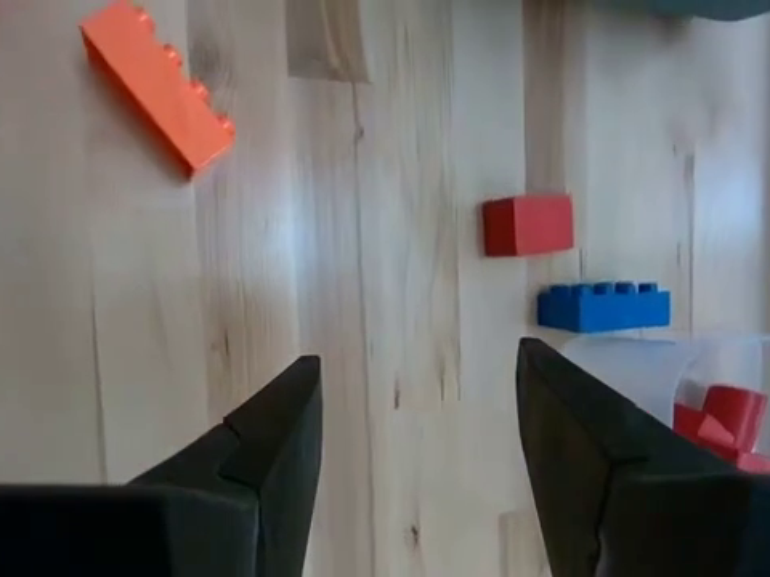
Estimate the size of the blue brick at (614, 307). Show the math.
True span ~ 7.1 cm
Opposite edges: (538, 307), (669, 307)
Span in pixels = 669 - 538 = 131 px
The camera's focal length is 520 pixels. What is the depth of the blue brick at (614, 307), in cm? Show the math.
Distance from the camera = focal length * true span / span in pixels = 520 * 7.1 / 131 = 28.2 cm
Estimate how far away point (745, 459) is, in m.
0.260
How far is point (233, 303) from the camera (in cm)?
23.7
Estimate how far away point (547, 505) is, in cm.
8.9
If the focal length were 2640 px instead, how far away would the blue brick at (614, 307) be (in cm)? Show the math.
Distance from the camera = focal length * true span / span in pixels = 2640 * 7.1 / 131 = 143.1 cm
